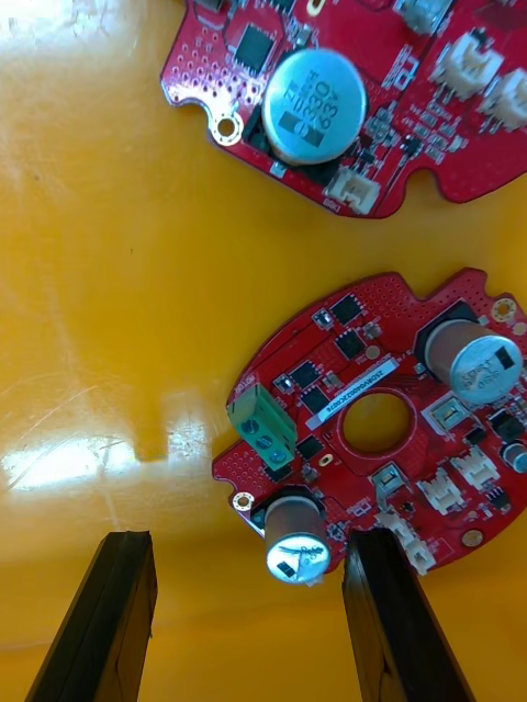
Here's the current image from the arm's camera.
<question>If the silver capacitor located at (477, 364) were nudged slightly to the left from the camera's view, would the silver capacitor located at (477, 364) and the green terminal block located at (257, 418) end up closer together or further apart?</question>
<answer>Closer together.</answer>
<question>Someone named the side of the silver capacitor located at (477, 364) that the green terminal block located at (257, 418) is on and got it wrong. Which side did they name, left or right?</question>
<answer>Right.</answer>
